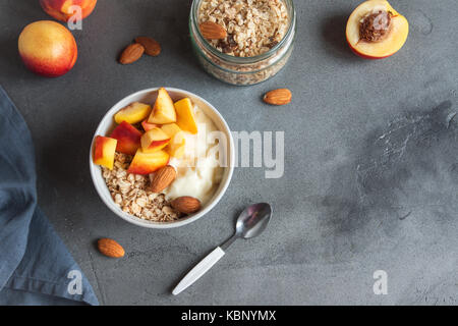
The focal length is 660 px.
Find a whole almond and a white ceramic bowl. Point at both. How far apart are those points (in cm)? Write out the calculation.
Whole almond: at (278, 97), depth: about 62.7 cm
White ceramic bowl: at (151, 99), depth: about 58.9 cm
Gap in the image plane: about 11.6 cm
Depth gap = 62.7 - 58.9 = 3.8 cm
Straight-line distance = sqrt(gap in the image plane^2 + depth gap^2) = sqrt(11.6^2 + 3.8^2) = 12.2 cm
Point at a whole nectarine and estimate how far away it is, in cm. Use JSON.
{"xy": [48, 48], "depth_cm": 59.0}
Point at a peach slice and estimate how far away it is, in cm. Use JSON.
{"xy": [148, 162], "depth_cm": 56.2}
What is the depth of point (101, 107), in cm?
62.4
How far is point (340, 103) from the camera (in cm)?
64.0
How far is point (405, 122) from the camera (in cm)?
64.3
